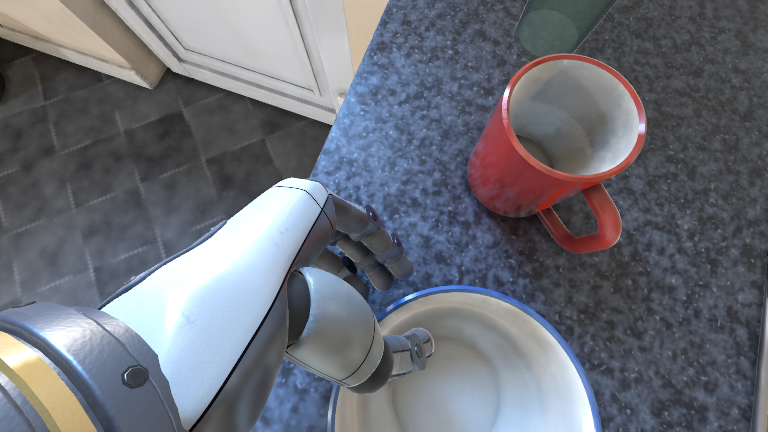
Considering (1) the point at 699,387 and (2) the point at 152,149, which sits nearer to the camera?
(1) the point at 699,387

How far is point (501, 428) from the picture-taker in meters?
0.216

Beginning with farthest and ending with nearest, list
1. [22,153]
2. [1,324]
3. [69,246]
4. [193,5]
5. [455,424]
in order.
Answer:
[22,153] → [69,246] → [193,5] → [455,424] → [1,324]

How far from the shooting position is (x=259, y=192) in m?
1.219

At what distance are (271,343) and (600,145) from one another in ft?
0.730

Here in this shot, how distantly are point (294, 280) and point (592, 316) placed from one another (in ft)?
0.780

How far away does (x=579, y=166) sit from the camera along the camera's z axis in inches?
8.96

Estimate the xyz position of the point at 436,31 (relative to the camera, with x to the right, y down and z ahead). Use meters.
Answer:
(0.048, -0.170, 0.300)

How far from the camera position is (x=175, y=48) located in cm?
117.0

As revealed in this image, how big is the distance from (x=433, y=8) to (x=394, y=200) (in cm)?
19.1

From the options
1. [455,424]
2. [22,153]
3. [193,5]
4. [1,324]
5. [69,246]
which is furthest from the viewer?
[22,153]

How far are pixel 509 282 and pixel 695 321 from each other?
0.137 meters

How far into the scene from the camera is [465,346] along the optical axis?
0.755 feet

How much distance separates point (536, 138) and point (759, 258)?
0.628 ft

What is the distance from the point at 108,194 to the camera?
122.0 centimetres

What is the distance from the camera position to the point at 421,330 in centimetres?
17.3

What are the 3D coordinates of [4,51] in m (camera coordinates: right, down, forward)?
(-1.595, -0.691, 1.370)

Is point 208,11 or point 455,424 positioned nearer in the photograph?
point 455,424

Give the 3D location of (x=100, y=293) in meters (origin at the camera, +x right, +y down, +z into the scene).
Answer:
(-0.988, 0.270, 1.136)

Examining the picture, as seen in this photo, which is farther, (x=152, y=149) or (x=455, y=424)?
(x=152, y=149)

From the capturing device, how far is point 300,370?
234 mm

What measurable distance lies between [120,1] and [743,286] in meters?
1.465

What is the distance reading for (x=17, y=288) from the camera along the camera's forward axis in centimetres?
114.2
